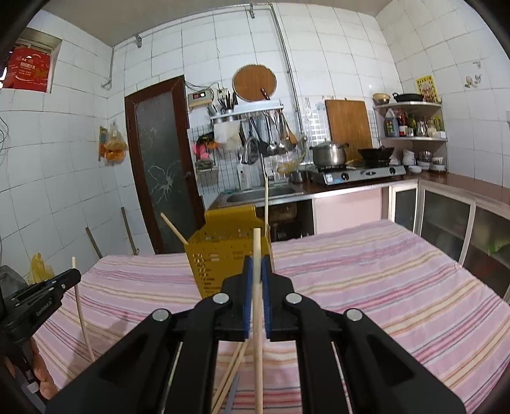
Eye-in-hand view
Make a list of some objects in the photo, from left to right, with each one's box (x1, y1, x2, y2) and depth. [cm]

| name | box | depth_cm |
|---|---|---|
| yellow plastic bag | [104, 122, 128, 165] | 141.5 |
| yellow plastic basket | [185, 205, 272, 298] | 32.7 |
| stainless steel sink | [226, 186, 296, 203] | 136.2 |
| wooden cutting board | [232, 64, 276, 102] | 140.5 |
| metal ladle | [264, 112, 280, 155] | 144.4 |
| silver cooking pot | [310, 141, 349, 168] | 121.7 |
| gas stove | [311, 164, 406, 186] | 114.6 |
| wooden cutting board | [325, 100, 372, 161] | 150.8 |
| black frying pan | [358, 146, 394, 161] | 118.4 |
| white bowl | [408, 165, 422, 174] | 127.2 |

